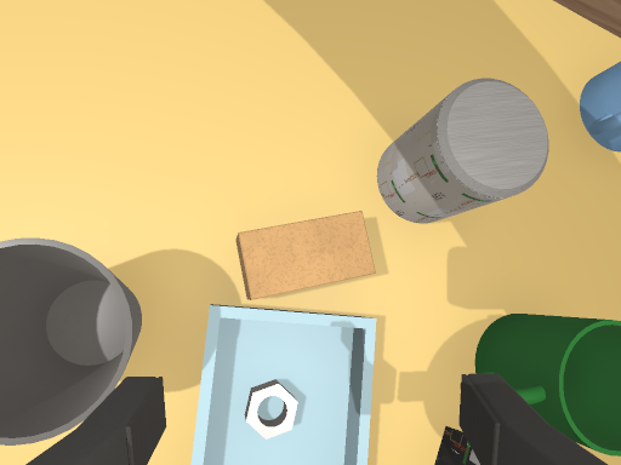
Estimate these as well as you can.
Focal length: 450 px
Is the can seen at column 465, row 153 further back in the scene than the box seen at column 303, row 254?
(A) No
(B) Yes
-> A
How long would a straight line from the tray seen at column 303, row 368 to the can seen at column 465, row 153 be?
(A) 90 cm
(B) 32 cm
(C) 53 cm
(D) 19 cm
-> D
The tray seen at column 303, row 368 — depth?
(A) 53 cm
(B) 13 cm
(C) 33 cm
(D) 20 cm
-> C
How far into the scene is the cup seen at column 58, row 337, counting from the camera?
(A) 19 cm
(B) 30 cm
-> B
